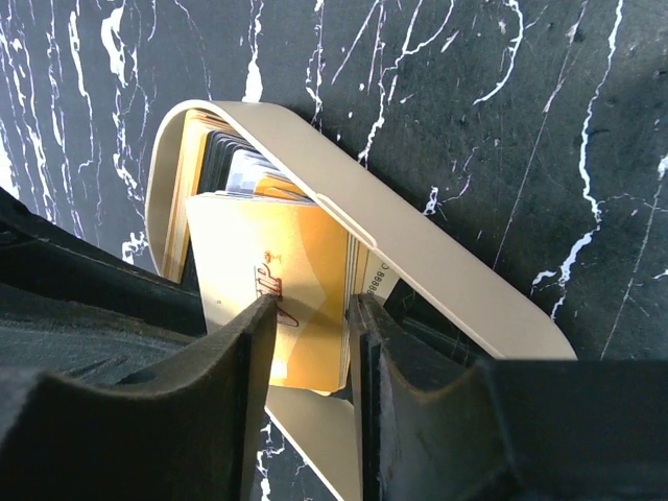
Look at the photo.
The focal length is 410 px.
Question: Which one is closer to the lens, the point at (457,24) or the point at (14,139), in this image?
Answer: The point at (457,24) is in front.

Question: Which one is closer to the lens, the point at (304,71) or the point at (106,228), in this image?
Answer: The point at (304,71) is in front.

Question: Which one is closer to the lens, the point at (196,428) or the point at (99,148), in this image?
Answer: The point at (196,428) is in front.

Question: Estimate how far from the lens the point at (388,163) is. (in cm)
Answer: About 15.5 cm.

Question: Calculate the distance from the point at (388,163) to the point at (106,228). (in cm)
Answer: The distance is about 26.6 cm.

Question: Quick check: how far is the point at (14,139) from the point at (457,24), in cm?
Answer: That's roughly 45.6 cm.

